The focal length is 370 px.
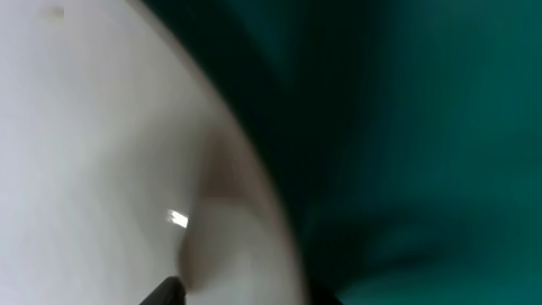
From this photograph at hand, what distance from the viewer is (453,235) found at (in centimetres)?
8.6

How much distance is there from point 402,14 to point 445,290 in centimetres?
6.6

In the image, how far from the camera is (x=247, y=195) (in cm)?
8.6

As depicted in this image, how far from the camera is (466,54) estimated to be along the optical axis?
7.0 centimetres

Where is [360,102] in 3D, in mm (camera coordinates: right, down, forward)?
(18, -10, 78)

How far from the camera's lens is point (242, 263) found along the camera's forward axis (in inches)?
3.65

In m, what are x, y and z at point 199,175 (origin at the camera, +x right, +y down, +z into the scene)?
(-0.017, 0.005, 0.085)

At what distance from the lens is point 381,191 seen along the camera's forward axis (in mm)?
85

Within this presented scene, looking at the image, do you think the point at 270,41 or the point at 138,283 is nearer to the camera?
the point at 270,41

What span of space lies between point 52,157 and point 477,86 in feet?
0.318

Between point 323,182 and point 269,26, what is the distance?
1.45 inches

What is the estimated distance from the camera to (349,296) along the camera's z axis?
0.098m

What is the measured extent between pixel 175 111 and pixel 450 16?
0.057m

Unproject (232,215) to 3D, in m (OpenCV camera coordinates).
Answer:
(-0.010, 0.015, 0.088)

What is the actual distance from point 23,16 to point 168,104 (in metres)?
0.037

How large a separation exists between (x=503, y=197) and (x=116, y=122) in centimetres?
8.7

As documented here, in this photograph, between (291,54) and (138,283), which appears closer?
(291,54)

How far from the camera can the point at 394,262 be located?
0.302 feet

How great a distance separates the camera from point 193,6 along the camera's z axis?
74mm

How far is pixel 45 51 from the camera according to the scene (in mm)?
79

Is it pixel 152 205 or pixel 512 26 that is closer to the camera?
pixel 512 26
